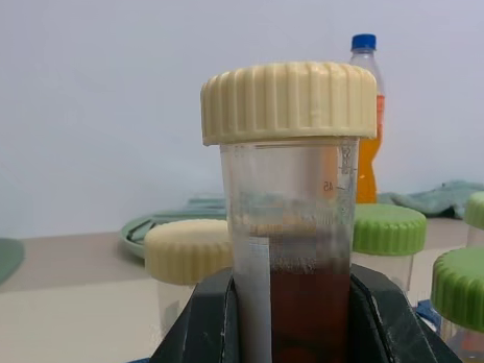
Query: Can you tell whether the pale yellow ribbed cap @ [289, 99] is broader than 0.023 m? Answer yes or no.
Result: no
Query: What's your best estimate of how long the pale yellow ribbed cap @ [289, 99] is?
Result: approx. 0.032 m
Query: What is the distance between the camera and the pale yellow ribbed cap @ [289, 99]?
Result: approx. 0.066 m
